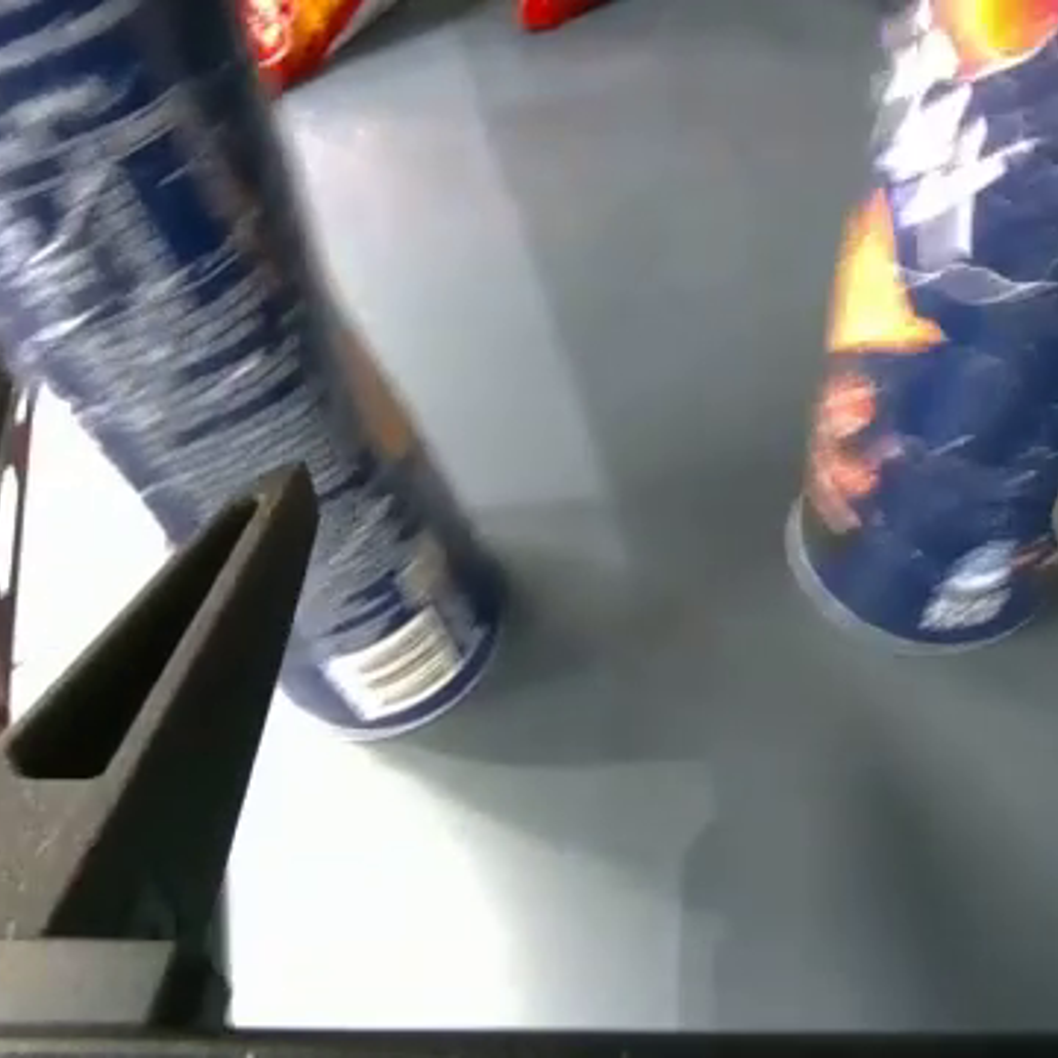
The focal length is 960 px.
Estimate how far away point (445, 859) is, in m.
0.229
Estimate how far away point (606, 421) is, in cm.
30.0
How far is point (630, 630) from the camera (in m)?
0.259
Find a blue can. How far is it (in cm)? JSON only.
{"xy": [54, 130], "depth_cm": 10.6}
